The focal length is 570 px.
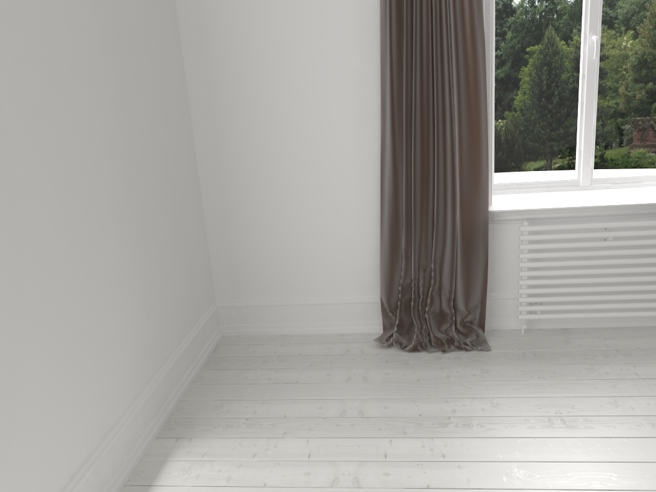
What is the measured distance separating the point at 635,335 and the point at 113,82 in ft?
8.92

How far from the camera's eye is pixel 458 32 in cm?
260

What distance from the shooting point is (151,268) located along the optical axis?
94.9 inches

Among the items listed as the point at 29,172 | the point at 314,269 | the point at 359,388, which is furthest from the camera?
the point at 314,269

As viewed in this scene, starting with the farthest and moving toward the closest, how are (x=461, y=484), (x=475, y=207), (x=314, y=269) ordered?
(x=314, y=269), (x=475, y=207), (x=461, y=484)

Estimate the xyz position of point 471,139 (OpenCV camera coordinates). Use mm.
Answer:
(689, -508, 2721)

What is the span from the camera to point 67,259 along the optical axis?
5.90ft

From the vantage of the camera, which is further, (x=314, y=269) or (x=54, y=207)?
(x=314, y=269)

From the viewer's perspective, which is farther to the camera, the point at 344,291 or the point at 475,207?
the point at 344,291

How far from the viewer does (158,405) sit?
2404 mm

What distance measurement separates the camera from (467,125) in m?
2.71

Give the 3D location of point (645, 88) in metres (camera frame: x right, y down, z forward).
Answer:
(1.69, -0.84, 3.03)

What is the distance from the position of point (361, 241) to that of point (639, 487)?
167 cm

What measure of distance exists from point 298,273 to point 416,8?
147 centimetres

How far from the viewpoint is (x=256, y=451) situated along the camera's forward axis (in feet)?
7.18

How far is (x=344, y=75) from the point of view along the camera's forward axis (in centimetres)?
283

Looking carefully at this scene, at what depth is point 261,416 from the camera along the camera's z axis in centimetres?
242

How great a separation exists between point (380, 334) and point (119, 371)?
1.48 m

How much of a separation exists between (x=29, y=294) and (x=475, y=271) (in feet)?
6.65

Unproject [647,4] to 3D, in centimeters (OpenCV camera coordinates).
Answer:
(164, -124, 292)

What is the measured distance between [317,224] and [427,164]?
67 centimetres

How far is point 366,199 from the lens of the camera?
2985 millimetres
